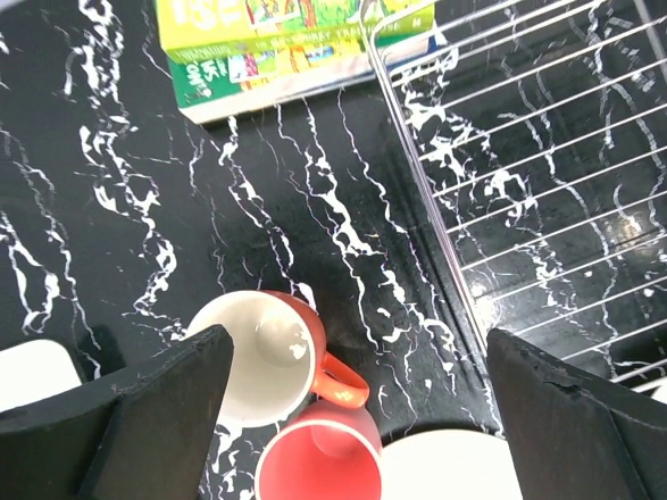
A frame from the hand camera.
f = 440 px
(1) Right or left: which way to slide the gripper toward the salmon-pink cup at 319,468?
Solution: left
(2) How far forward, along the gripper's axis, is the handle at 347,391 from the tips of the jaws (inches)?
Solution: 1.7 inches
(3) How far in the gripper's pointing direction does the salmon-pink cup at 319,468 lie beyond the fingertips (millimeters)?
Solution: 24 millimeters
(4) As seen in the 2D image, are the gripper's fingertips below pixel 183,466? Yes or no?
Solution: no
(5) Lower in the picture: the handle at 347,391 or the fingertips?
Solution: the handle at 347,391
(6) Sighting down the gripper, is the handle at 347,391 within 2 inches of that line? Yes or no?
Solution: no
